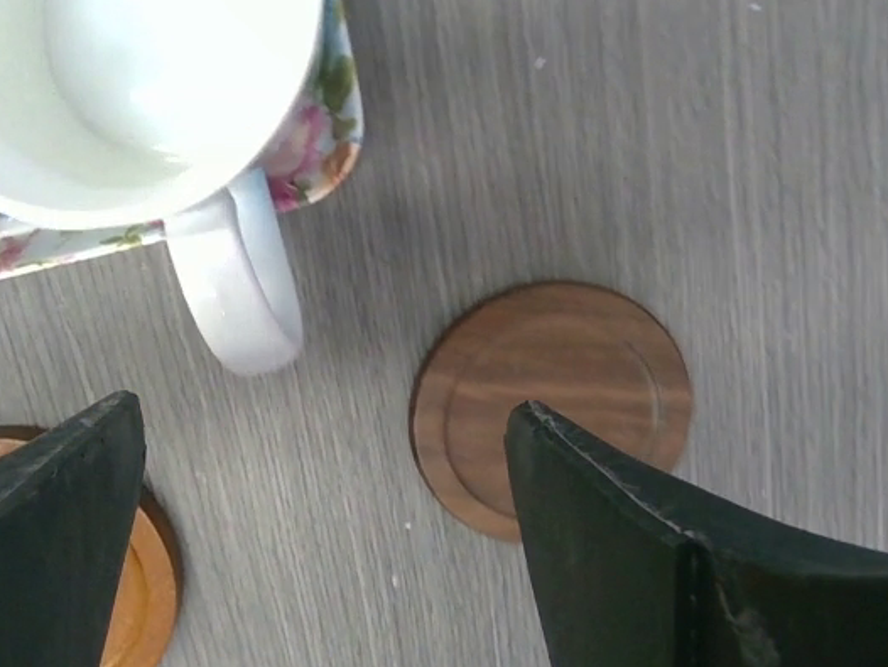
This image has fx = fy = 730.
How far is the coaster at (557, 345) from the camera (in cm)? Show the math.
Actual span ≈ 8.8 cm
Edges: (417, 460), (673, 341)
Span in pixels = √((673 - 417)² + (460 - 341)²) = 282 px
Depth = focal length × actual span / span in pixels = 730 × 8.8 / 282 = 22.8 cm
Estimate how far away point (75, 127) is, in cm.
20.5
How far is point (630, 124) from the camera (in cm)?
21.6
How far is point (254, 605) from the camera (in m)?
0.256
